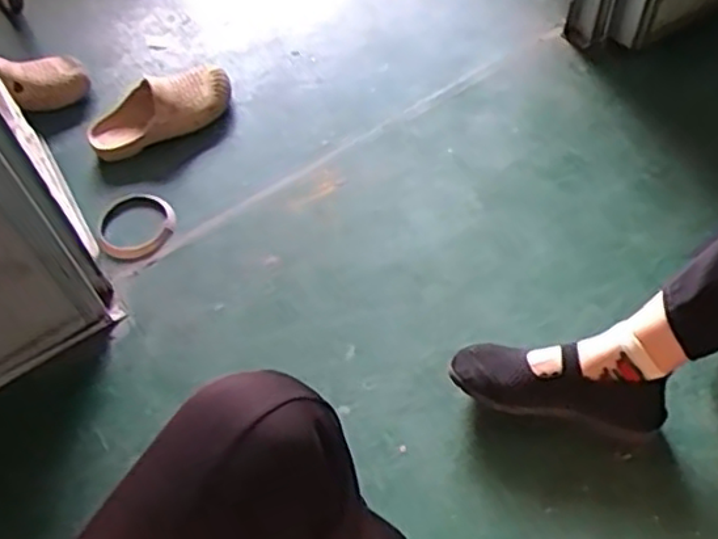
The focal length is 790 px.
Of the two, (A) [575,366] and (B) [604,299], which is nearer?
(A) [575,366]

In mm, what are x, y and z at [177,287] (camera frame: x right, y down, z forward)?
(-244, 25, 1064)

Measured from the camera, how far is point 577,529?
0.887 metres

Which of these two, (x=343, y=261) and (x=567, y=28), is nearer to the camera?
(x=343, y=261)

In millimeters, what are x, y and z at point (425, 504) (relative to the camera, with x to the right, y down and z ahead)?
(77, 273, 914)

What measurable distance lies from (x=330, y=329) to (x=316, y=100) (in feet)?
1.182

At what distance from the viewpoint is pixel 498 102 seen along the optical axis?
117.9 centimetres

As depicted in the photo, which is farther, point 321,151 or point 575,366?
point 321,151

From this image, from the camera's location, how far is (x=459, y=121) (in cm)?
115.6

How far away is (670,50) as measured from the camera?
1231mm

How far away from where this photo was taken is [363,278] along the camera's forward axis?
1.067 meters

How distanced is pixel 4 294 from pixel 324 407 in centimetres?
50.5

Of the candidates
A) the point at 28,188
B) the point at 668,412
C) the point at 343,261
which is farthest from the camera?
the point at 343,261

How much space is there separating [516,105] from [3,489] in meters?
0.872

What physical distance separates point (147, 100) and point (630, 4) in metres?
0.701

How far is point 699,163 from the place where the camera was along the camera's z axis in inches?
50.77

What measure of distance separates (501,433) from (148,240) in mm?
548

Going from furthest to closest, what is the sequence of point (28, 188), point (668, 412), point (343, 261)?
point (343, 261)
point (668, 412)
point (28, 188)

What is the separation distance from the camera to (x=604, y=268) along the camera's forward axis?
3.419 ft

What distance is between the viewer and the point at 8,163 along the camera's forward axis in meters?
0.783

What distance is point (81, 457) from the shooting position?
97.4 centimetres

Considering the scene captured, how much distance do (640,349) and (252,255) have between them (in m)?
0.512

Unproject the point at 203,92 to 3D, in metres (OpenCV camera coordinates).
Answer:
(-0.217, -0.247, 1.108)
